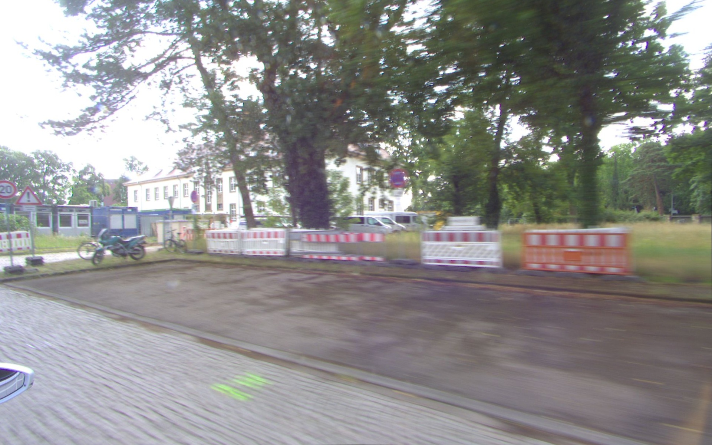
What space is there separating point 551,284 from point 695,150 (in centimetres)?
4940

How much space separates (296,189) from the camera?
17114 mm

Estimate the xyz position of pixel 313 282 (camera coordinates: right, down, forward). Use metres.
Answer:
(-1.09, 1.29, 9.27)

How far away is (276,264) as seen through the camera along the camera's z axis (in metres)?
12.4

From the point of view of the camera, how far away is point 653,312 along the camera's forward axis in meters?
5.96

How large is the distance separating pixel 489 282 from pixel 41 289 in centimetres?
1126

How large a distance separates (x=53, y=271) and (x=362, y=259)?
10213 mm

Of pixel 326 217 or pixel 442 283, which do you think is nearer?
pixel 442 283

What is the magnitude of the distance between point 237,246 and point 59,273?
5.92 m

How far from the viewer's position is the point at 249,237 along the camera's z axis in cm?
1512

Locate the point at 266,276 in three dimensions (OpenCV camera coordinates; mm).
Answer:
(-2593, 1302, 10491)

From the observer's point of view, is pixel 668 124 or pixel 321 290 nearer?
pixel 321 290

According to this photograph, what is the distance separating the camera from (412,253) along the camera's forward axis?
12.2m

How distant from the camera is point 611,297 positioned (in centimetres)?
697

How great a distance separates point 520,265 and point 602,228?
206cm

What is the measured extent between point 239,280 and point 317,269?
236cm

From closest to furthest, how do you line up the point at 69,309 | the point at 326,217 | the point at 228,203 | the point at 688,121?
the point at 69,309 → the point at 688,121 → the point at 326,217 → the point at 228,203

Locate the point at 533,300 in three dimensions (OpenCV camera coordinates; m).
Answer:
(3.37, 1.30, 6.91)

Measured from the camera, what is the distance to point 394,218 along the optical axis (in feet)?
115

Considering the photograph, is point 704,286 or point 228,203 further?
point 228,203

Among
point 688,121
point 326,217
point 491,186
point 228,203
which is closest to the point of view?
point 688,121

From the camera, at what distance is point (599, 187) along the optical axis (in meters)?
8.70

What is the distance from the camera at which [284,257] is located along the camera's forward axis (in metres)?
13.9
